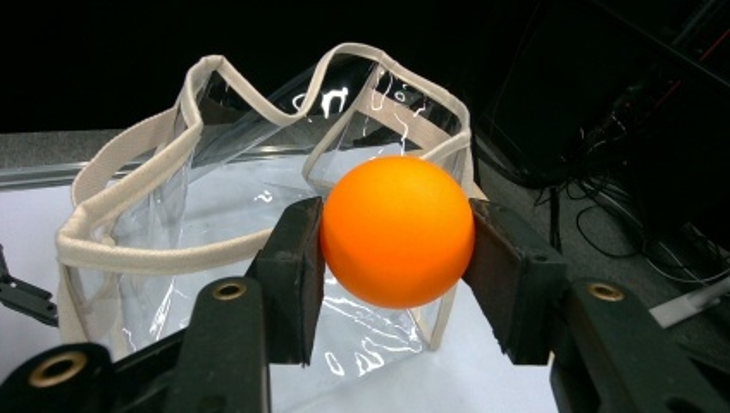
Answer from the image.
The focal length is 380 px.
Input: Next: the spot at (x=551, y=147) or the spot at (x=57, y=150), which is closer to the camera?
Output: The spot at (x=57, y=150)
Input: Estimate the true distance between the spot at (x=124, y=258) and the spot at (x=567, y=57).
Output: 59.1 inches
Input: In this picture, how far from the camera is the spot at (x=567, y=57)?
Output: 50.6 inches
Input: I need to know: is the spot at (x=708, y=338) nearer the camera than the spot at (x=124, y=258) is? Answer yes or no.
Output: No
